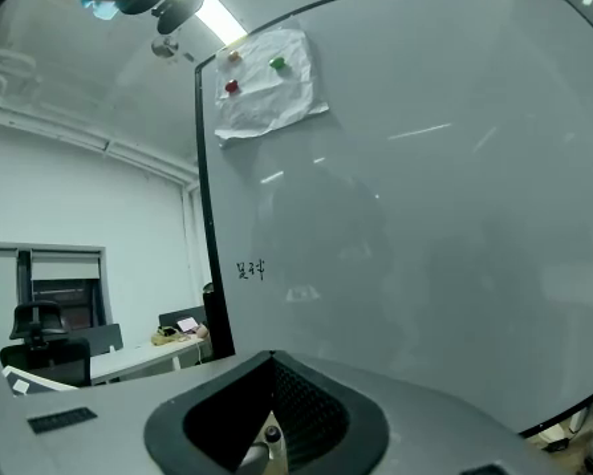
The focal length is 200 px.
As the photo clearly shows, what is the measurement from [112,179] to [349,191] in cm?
262.6

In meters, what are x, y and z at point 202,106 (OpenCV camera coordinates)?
(-0.195, -0.288, 0.371)

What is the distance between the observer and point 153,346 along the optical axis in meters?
1.33

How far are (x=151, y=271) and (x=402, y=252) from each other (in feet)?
7.91

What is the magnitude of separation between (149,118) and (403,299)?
3.08m

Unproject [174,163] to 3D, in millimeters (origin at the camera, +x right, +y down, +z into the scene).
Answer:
(-1509, -965, 2221)

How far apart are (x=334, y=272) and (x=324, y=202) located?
0.09 m

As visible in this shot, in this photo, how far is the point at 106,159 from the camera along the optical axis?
5.484 feet

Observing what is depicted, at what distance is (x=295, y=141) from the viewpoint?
289mm

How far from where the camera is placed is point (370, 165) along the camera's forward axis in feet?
0.82

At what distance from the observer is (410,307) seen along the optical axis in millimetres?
218

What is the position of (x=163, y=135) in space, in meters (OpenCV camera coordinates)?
(-1.789, -1.459, 2.320)

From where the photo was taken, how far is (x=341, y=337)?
238 mm

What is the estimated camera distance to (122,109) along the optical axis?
65.80 inches

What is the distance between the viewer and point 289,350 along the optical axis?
0.843 feet

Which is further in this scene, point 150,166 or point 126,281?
point 150,166

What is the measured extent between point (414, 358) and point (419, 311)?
61 millimetres

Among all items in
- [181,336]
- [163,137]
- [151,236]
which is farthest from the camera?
[163,137]

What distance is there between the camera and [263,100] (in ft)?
1.04

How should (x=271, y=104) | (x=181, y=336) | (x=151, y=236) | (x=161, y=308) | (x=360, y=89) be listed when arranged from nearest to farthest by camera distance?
(x=360, y=89) < (x=271, y=104) < (x=181, y=336) < (x=161, y=308) < (x=151, y=236)

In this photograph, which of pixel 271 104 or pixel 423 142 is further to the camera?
pixel 271 104

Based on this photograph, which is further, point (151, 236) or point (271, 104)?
point (151, 236)

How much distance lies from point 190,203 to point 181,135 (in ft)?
3.29
